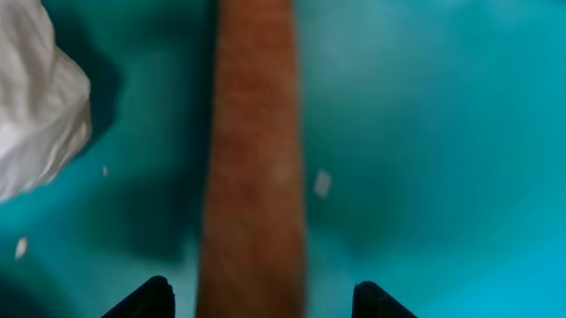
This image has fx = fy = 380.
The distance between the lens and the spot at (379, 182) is 4 inches.
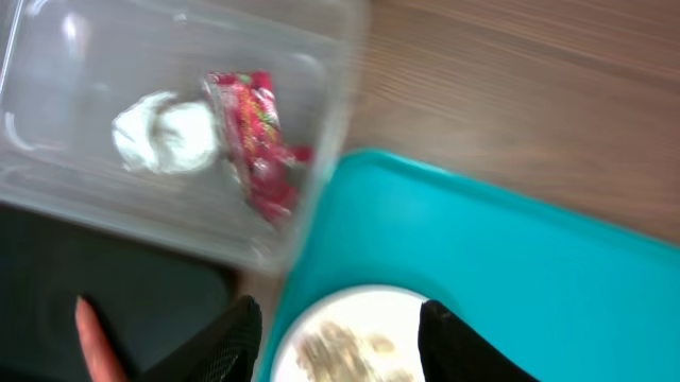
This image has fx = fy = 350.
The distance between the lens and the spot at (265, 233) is 12 inches.
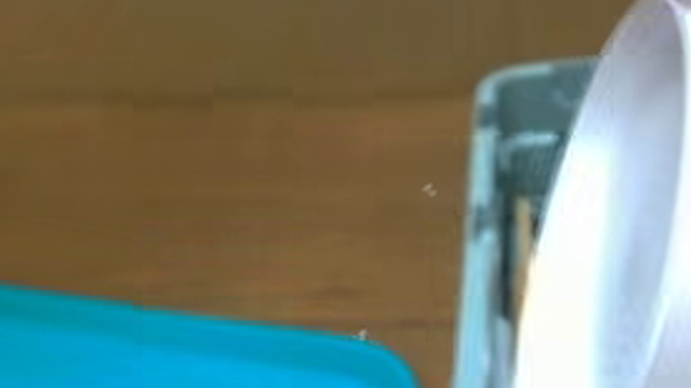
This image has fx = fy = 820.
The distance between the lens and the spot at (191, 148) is 27 inches.
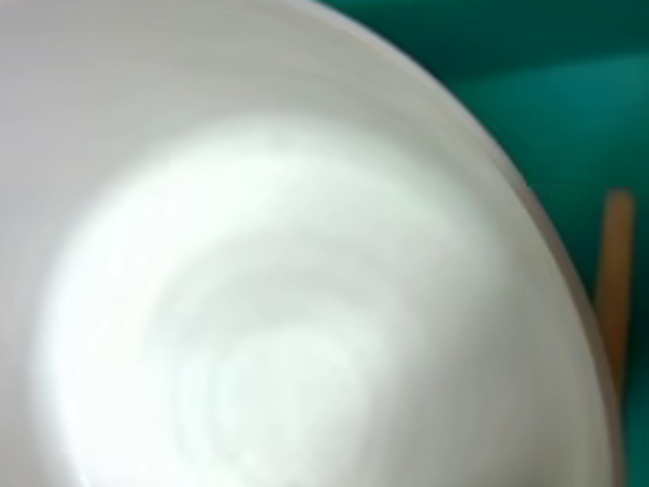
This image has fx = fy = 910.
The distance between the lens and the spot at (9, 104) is 5 inches.
